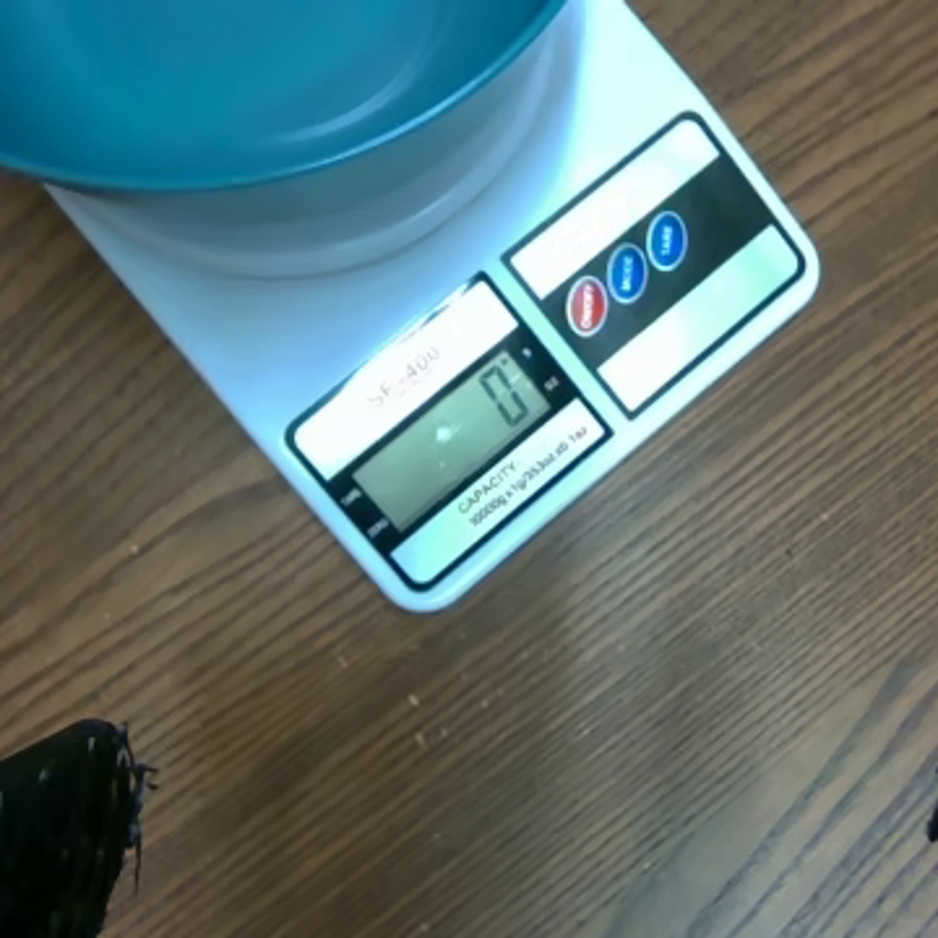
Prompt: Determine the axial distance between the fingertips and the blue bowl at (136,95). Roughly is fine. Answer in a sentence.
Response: Projected onto the approach axis, the distance from the fingertips to the blue bowl at (136,95) comes to 0.15 metres.

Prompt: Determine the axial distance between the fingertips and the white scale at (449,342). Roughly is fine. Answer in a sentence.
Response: Projected onto the approach axis, the distance from the fingertips to the white scale at (449,342) comes to 0.14 metres.

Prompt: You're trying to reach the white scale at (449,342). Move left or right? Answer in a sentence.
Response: Relative to the gripper, the white scale at (449,342) is on the left.

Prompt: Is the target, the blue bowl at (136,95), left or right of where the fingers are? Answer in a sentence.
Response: Relative to the end effector, the blue bowl at (136,95) falls on the left.

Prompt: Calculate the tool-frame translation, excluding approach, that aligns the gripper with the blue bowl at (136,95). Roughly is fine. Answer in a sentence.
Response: The alignment correction needed for the blue bowl at (136,95) in the gripper's frame is 0.10 metres left and 0.06 metres up.

